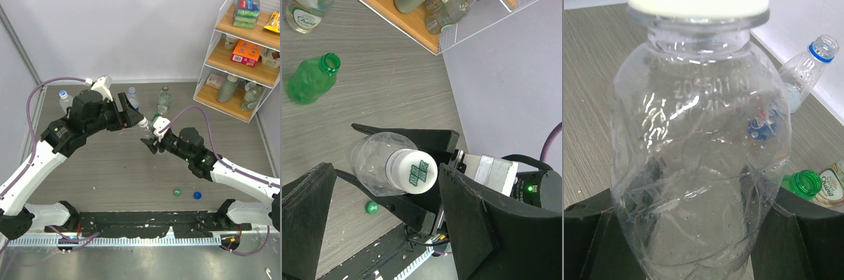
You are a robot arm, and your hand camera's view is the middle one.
(1) How close are the fingertips to the white cap near (414, 171), distance-wise in cm?
Solution: Something like 2 centimeters.
(2) Is the green bottle near (309, 84) located at the right of the gripper, in this picture?
Solution: no
(3) How much does the wrist need to advance for the fingertips to be even with the green bottle near (309, 84) in cm?
Solution: Something like 23 centimeters.
